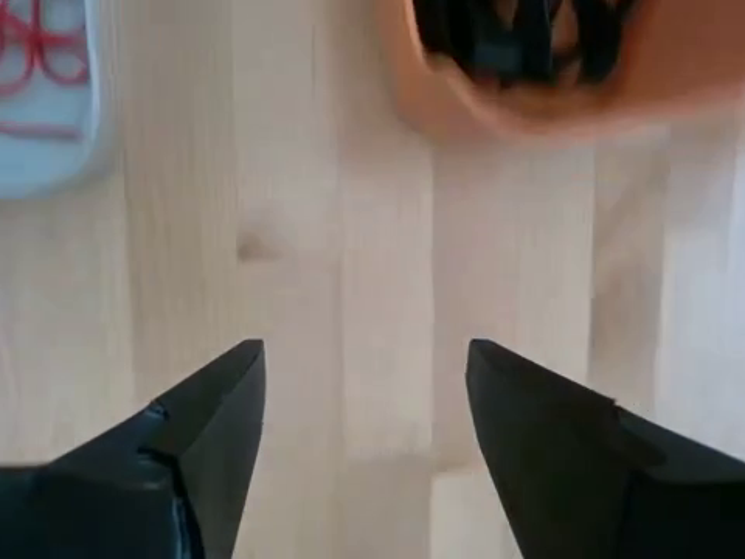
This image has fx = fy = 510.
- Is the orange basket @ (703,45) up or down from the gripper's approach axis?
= up
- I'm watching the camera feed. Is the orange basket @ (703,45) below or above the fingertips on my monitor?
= above
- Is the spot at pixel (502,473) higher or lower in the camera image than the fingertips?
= lower
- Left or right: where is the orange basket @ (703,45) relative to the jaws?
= right
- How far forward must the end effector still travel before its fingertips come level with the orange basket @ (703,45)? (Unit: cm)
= 13.8
